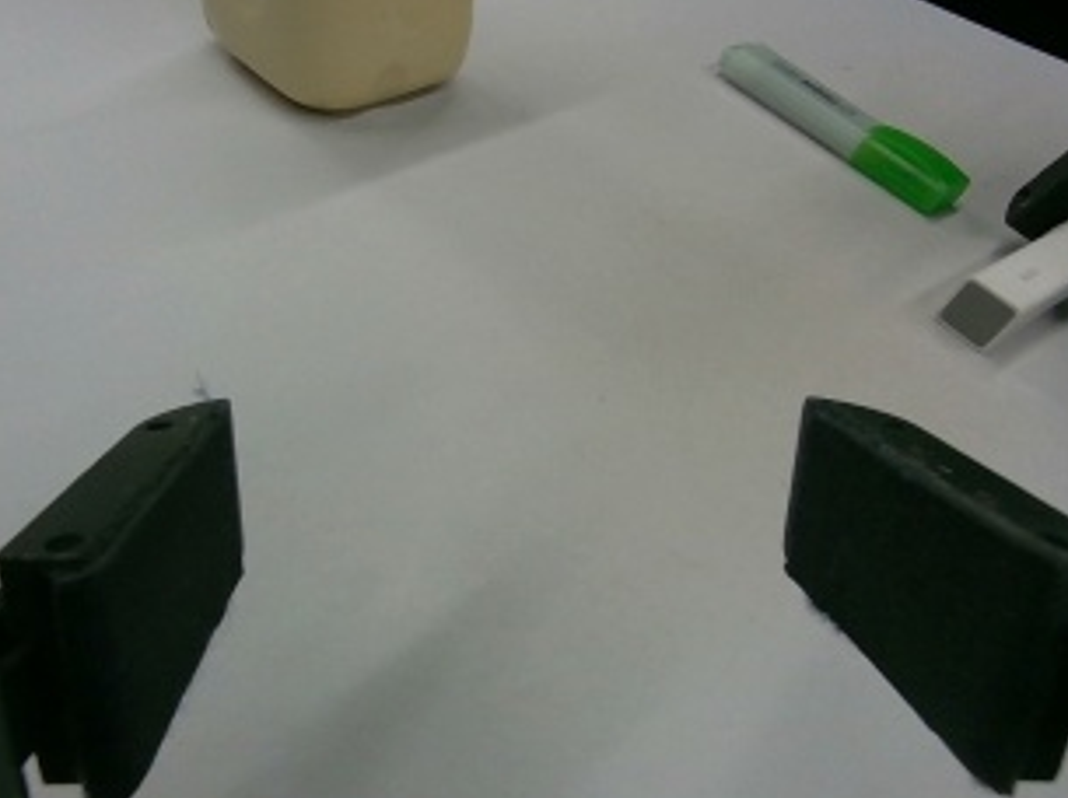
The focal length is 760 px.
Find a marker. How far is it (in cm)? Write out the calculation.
Position in the image: (884, 152)
Endpoints: (730, 49), (954, 198)
Size in the image = √((954 − 730)² + (198 − 49)²) = 269 px
Real size ≈ 11.9 cm
Depth = focal length × real size ÷ size in the image = 760 × 11.9 ÷ 269 = 33.6 cm
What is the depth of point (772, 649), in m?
0.16
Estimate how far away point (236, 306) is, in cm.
20.8
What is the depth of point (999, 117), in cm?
38.4
